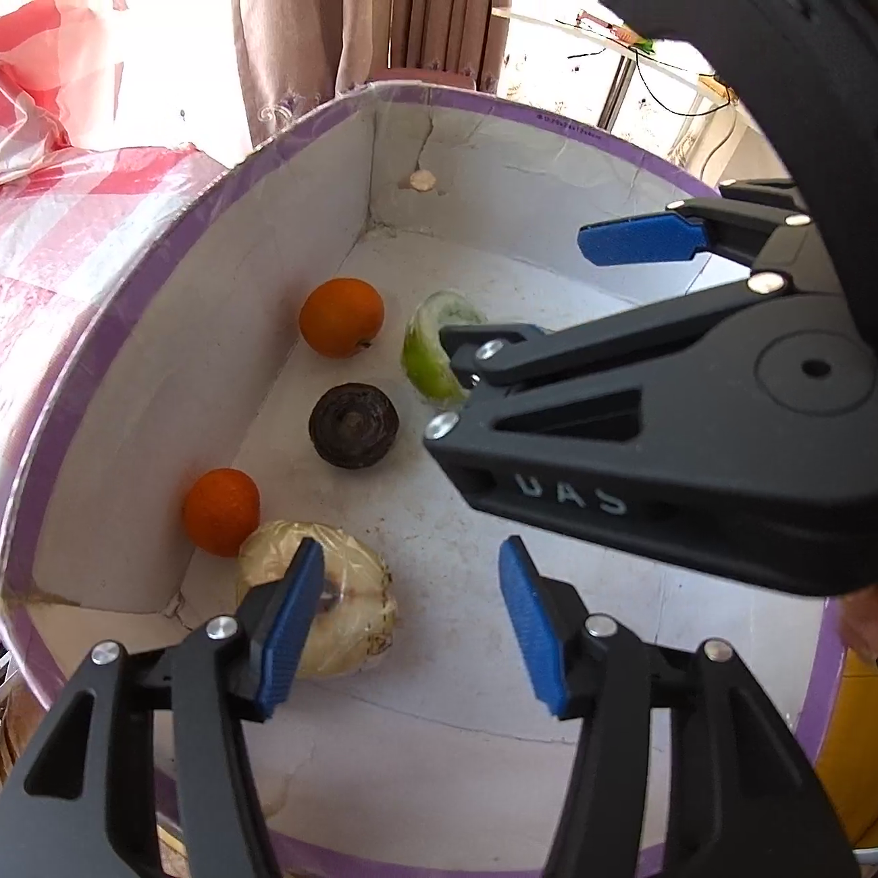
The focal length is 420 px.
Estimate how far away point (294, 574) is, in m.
0.10
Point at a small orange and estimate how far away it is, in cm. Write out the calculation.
Position in the image: (341, 315)
Opposite edges: (317, 352), (365, 281)
Size in pixels = sqrt((365 - 317)**2 + (352 - 281)**2) = 86 px
Real size ~ 4.4 cm
Depth = focal length * real size / size in pixels = 420 * 4.4 / 86 = 21.5 cm
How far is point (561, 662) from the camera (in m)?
0.07
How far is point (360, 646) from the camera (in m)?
0.14
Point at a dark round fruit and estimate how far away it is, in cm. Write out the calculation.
Position in the image: (352, 422)
Opposite edges: (339, 467), (367, 384)
Size in pixels = sqrt((367 - 339)**2 + (467 - 384)**2) = 88 px
Real size ~ 3.9 cm
Depth = focal length * real size / size in pixels = 420 * 3.9 / 88 = 18.6 cm
